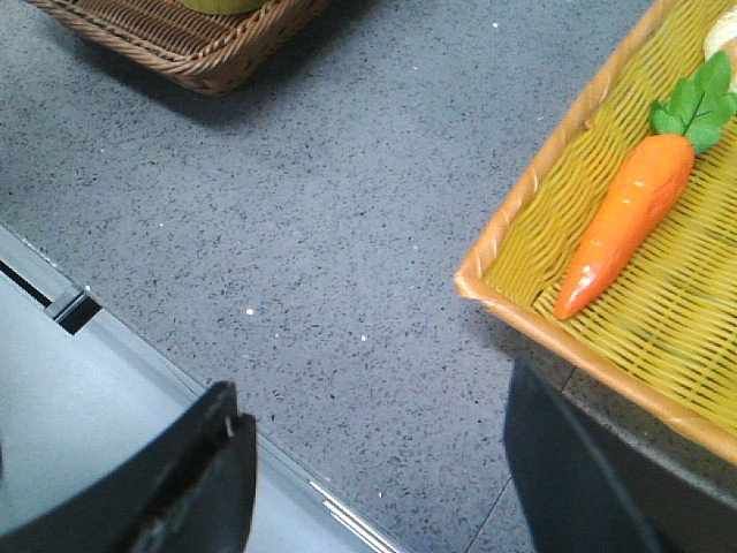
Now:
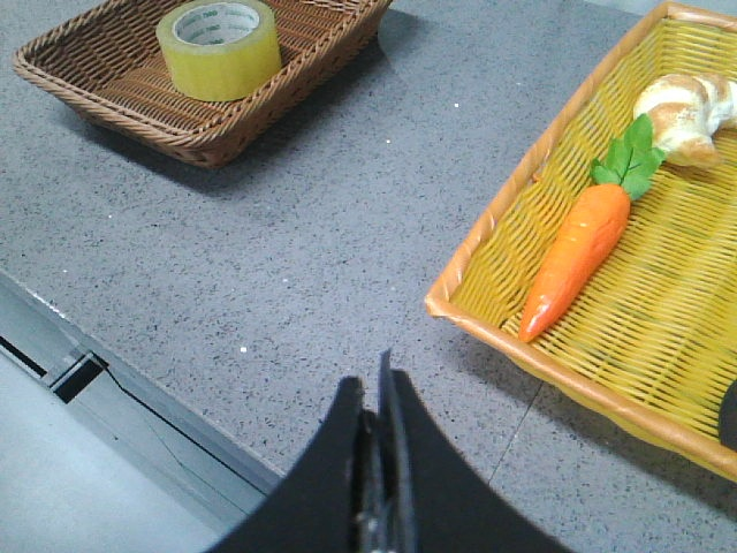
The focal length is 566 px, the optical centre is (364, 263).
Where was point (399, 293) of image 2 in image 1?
[421, 253]
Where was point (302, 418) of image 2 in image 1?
[313, 392]
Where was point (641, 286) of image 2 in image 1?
[697, 255]
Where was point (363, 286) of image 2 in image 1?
[382, 243]
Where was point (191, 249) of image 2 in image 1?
[193, 192]
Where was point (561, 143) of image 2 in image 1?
[619, 82]
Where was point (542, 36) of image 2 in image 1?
out of view
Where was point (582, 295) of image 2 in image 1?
[629, 264]
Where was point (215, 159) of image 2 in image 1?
[219, 86]
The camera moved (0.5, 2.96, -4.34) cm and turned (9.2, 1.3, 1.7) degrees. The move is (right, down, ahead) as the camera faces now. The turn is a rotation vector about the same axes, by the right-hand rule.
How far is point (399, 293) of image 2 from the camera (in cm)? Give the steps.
Same point in image 1: (421, 253)
Lens distortion: small
Corrected for the turn = (421, 253) rotated by (-9.2, -1.3, -1.7) degrees = (410, 343)
Disparity in y = 343 - 293 = 50 px
Pixels from centre = 343 - 263 = 80 px
Depth = (focal length · move down - pixels from centre · move ahead) / disparity = (566 · 2.96 - 80 · (-4.34)) / 50 = (1675.36 - (-347.2)) / 50 = 2022.56 / 50 = 40.5 cm
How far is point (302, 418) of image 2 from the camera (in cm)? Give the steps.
Same point in image 1: (313, 392)
Lens distortion: small
Corrected for the turn = (313, 392) rotated by (-9.2, -1.3, -1.7) degrees = (302, 494)
Disparity in y = 494 - 418 = 76 px
Pixels from centre = 494 - 263 = 231 px
Depth = (focal length · move down - pixels from centre · move ahead) / disparity = (566 · 2.96 - 231 · (-4.34)) / 76 = (1675.36 - (-1002.54)) / 76 = 2677.9 / 76 = 35.2 cm
